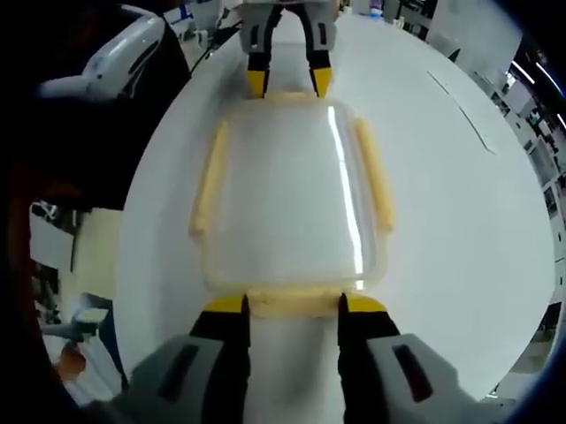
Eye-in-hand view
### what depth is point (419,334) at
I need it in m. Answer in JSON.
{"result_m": 0.104}

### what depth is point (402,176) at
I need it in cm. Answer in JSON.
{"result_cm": 15.7}

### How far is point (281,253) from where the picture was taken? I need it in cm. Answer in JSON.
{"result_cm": 13.2}

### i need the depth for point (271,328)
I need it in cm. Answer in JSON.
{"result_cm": 11.4}

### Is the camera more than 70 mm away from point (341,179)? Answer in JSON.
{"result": true}

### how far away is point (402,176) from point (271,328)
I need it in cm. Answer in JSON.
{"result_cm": 17.6}

